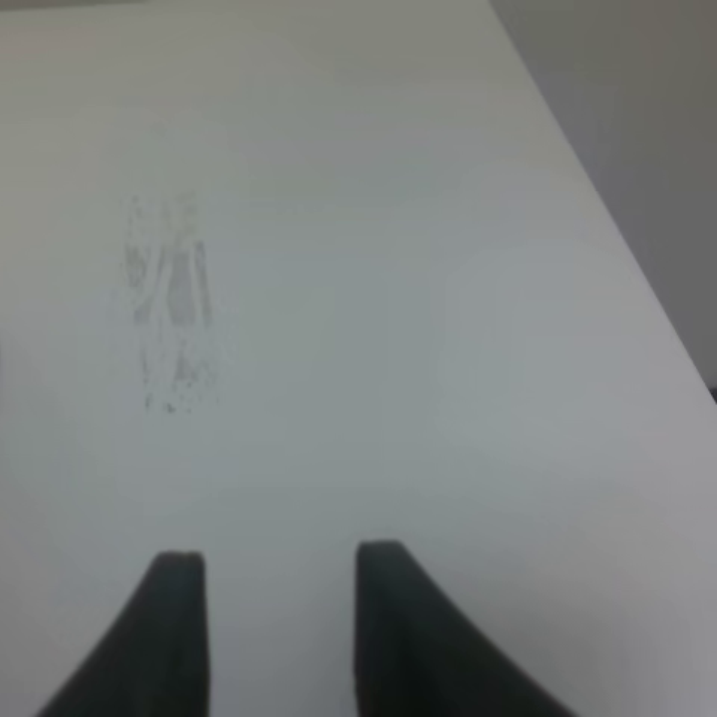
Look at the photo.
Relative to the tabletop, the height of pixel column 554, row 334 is 0.0 in.
